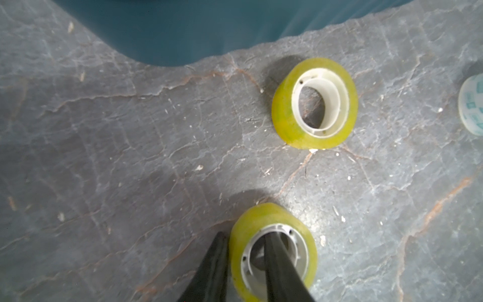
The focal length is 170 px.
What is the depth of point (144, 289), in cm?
9.0
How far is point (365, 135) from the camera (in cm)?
11.6
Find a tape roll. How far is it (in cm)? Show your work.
Location: (319, 73)
Opposite edges: (314, 58), (314, 148)
Size in the image = 148 - 58 = 90 px
Actual size ~ 4.6 cm
Distance from the camera = focal length * actual size / size in the image = 170 * 4.6 / 90 = 8.7 cm
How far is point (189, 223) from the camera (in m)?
0.095
